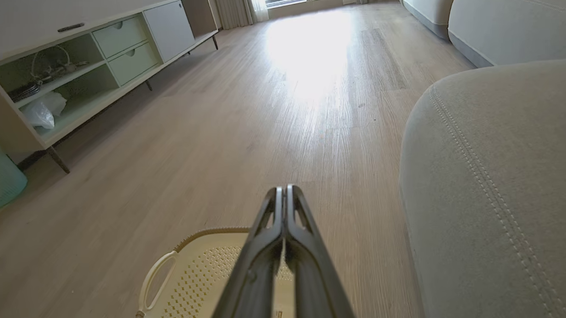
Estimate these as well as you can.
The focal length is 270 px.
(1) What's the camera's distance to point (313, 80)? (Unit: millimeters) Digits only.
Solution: 1446
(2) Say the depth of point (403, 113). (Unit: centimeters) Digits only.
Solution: 100.8
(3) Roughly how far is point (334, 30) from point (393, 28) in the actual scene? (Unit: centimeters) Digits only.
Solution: 48.2
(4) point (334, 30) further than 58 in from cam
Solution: yes
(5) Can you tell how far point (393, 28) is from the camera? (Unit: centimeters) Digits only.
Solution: 194.3
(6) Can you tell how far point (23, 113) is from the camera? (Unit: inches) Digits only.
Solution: 39.9
